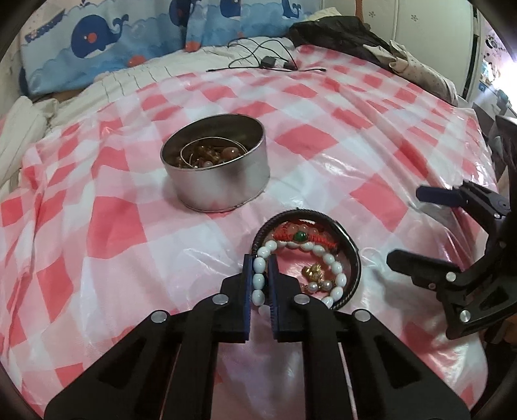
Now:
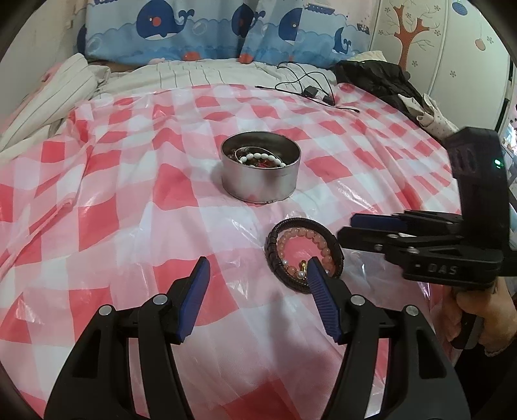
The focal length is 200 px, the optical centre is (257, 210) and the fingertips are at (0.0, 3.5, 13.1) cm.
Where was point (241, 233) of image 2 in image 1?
[205, 266]
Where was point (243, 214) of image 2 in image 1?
[206, 234]
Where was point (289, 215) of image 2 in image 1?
[269, 217]
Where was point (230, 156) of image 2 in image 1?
[176, 159]
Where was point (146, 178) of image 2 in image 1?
[86, 220]
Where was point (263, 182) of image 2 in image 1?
[224, 181]
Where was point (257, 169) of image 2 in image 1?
[210, 169]
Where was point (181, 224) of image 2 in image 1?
[131, 273]
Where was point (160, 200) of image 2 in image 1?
[100, 247]
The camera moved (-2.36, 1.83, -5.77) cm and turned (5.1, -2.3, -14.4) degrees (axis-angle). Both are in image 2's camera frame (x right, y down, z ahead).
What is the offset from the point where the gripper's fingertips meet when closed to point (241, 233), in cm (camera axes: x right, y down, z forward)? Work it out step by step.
In image 1: (205, 266)
Lens distortion: small
Without the rotation = (205, 266) rotated by (-5.1, 2.3, 14.4) degrees = (198, 271)
Shift in x = 198 - 241 = -43 px
Pixels from centre = 198 - 257 = -59 px
Depth = (focal length · move right - pixels from centre · move ahead) / shift = (200 · (-2.36) - (-59) · (-5.77)) / (-43) = (-472 - 340.43) / (-43) = -812.43 / (-43) = 18.9 cm
Right of the camera = (x - centre x) · depth / focal length = (241 - 257) · 18.9 / 200 = -1.5 cm
Down from the camera = (y - centre y) · depth / focal length = (233 - 210) · 18.9 / 200 = 2.2 cm
Offset = (right, down, depth) - fingertips = (-1.5, 2.2, 18.9) - (0.0, 3.5, 13.1) = (-1.5, -1.3, 5.8) cm
Is that point where the fingertips would close? no
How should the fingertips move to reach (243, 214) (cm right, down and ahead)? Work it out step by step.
In image 1: (206, 234)
Lens distortion: small
Without the rotation = (206, 234) rotated by (-5.1, 2.3, 14.4) degrees = (207, 239)
Shift in x = 207 - 243 = -36 px
Pixels from centre = 207 - 257 = -50 px
Depth = (focal length · move right - pixels from centre · move ahead) / shift = (200 · (-2.36) - (-50) · (-5.77)) / (-36) = (-472 - 288.5) / (-36) = -760.5 / (-36) = 21.1 cm
Right of the camera = (x - centre x) · depth / focal length = (243 - 257) · 21.1 / 200 = -1.5 cm
Down from the camera = (y - centre y) · depth / focal length = (214 - 210) · 21.1 / 200 = 0.4 cm
Offset = (right, down, depth) - fingertips = (-1.5, 0.4, 21.1) - (0.0, 3.5, 13.1) = (-1.5, -3.1, 8.0) cm
Is that point where the fingertips would close? no
